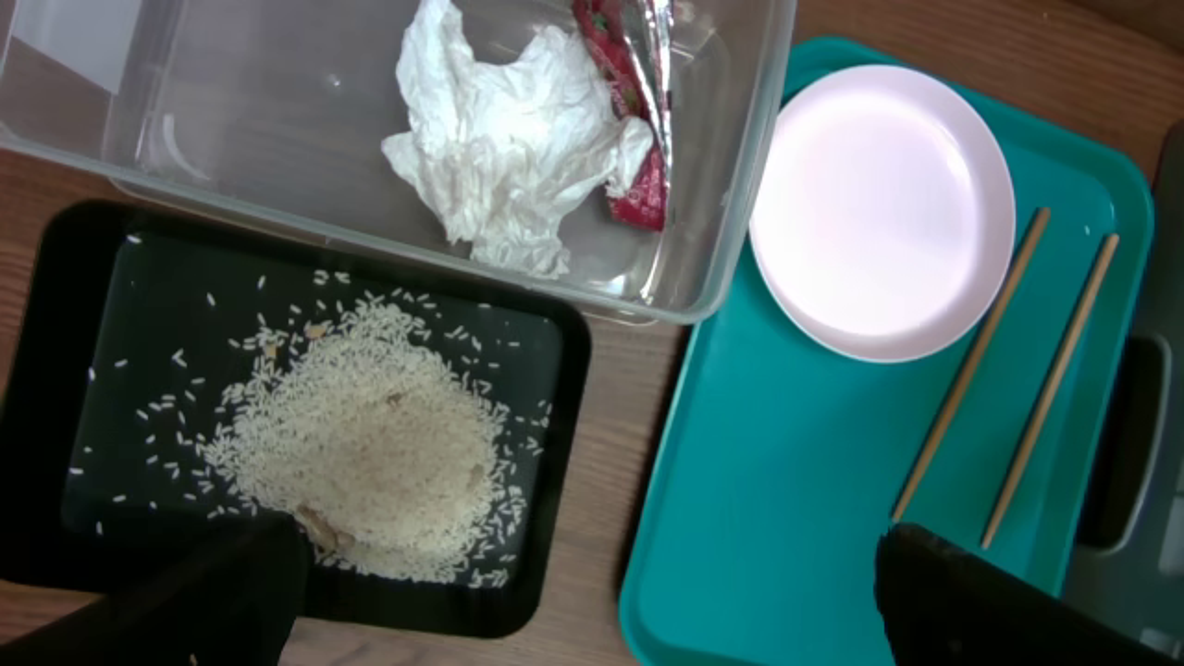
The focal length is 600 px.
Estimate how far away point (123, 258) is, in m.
0.320
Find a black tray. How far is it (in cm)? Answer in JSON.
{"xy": [84, 317], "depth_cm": 31.2}
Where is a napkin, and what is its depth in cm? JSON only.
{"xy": [500, 137], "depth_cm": 32.5}
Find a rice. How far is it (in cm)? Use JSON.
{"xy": [370, 444], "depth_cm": 34.3}
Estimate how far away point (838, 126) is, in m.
0.389
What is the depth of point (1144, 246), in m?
0.422
